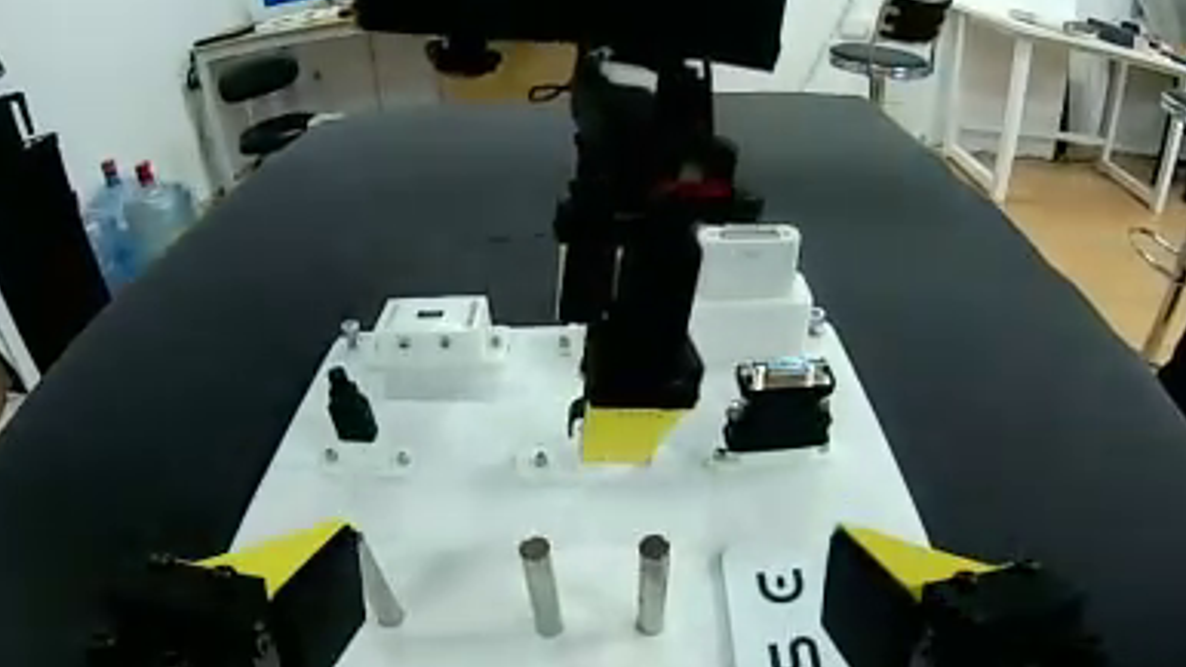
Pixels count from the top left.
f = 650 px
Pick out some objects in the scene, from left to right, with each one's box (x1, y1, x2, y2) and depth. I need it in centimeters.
large water bottle: [83, 160, 141, 292]; 154.1 cm
large water bottle: [126, 160, 197, 267]; 160.3 cm
black stool: [218, 52, 316, 163]; 197.2 cm
metal peg: [519, 538, 562, 639]; 15.6 cm
metal peg: [636, 535, 670, 636]; 16.1 cm

